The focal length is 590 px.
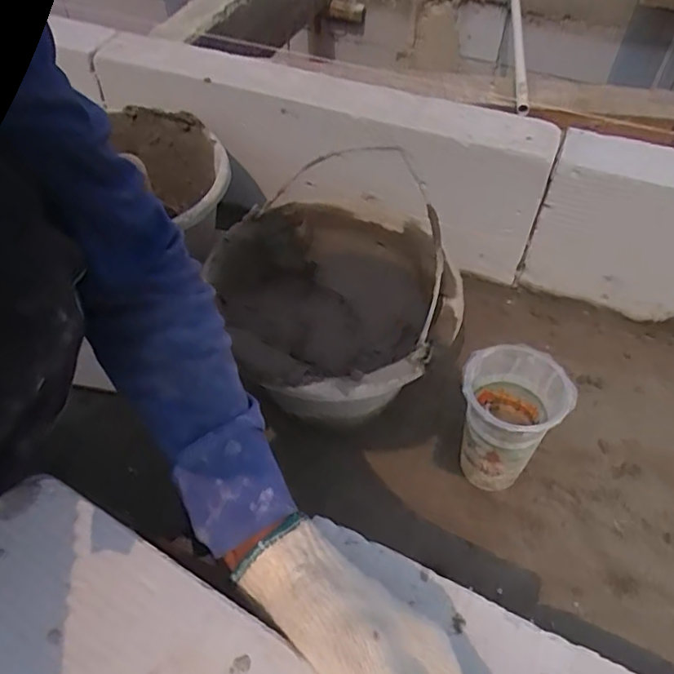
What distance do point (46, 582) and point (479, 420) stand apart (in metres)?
0.351

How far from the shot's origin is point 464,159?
0.657 metres

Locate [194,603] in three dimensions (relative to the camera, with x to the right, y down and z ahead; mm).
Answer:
(-78, 145, 322)

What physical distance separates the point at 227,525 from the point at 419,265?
1.165 feet

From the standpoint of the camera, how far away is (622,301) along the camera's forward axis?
28.36 inches

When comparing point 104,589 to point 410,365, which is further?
point 410,365

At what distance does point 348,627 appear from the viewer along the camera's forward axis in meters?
0.291

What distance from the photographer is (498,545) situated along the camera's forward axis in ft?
1.890

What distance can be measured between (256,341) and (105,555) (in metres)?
0.236

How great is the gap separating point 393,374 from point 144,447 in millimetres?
294

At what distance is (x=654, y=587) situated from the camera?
0.559 meters

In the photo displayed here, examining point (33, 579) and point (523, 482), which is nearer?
point (33, 579)

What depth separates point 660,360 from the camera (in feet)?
2.347

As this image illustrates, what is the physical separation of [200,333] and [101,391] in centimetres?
35.0

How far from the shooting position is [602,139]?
0.649 meters

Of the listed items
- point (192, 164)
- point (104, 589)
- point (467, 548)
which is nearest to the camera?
point (104, 589)

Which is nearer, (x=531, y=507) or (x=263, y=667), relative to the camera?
(x=263, y=667)

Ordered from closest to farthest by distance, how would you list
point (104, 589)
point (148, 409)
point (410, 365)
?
1. point (104, 589)
2. point (148, 409)
3. point (410, 365)

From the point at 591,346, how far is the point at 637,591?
0.284m

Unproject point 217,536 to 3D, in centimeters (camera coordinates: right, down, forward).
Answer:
(-7.3, 12.2, 36.0)

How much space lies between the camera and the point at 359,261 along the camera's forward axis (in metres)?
0.649

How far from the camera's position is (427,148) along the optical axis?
67.1 centimetres

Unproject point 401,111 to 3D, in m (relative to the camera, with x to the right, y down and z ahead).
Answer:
(0.074, -0.261, 0.682)
